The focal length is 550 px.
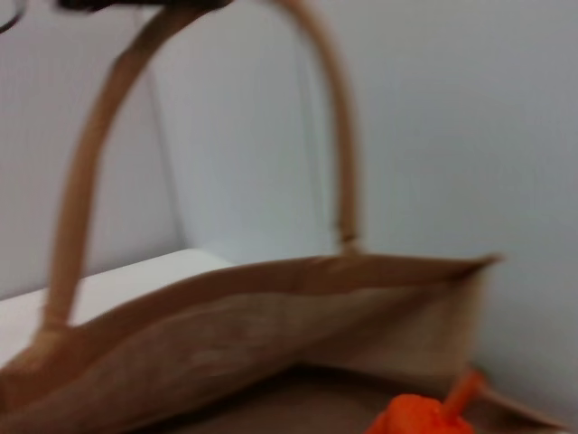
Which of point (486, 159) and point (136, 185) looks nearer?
point (486, 159)

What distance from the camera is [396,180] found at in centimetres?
52.4

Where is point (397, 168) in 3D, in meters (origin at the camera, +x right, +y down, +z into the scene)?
(0.097, -0.047, 0.518)

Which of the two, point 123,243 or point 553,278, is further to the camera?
point 123,243

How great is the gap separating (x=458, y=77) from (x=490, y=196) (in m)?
0.099

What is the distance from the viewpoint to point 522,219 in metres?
0.427

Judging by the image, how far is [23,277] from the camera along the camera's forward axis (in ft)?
2.730

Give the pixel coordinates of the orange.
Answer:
[419,418]

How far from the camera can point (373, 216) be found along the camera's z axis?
1.850 feet

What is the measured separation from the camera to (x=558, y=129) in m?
0.382

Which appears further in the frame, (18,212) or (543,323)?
(18,212)

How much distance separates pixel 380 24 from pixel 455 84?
87 mm

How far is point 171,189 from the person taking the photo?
37.71 inches

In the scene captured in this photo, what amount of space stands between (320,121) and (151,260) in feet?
1.593

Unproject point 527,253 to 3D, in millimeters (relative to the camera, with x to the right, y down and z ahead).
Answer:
(182, 28, 432)

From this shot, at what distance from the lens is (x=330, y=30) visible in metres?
0.528

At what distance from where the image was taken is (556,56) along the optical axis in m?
0.364

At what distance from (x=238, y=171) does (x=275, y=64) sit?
0.615ft
